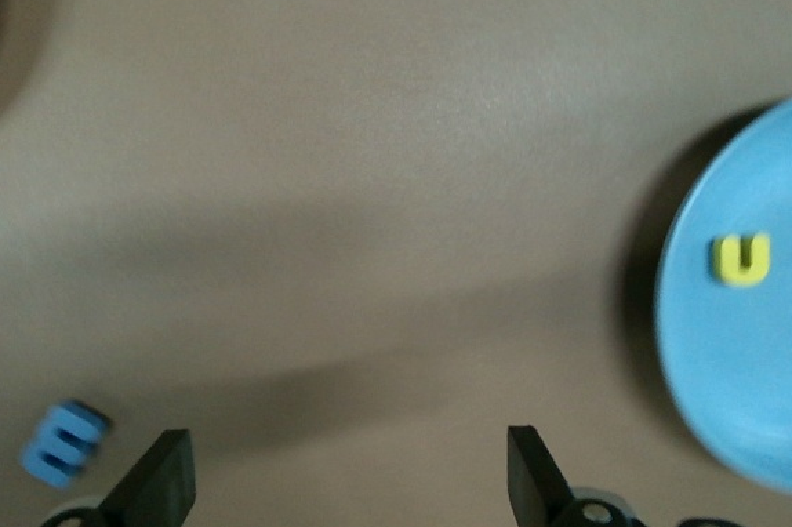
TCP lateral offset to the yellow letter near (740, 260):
Right: 18.6 centimeters
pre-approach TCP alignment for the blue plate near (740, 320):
Right: 18.9 centimeters, up: 0.8 centimeters
